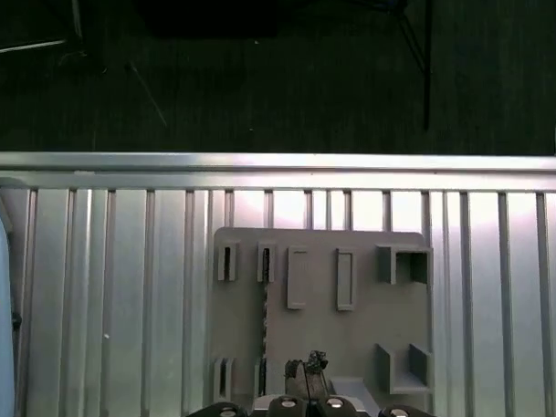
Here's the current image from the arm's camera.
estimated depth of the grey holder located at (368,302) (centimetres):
35.0
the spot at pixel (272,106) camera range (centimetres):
122.3
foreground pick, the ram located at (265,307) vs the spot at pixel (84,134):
ram located at (265,307)
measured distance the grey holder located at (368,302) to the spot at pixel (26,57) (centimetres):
144.7
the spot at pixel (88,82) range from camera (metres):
1.230
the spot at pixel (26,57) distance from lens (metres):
1.243
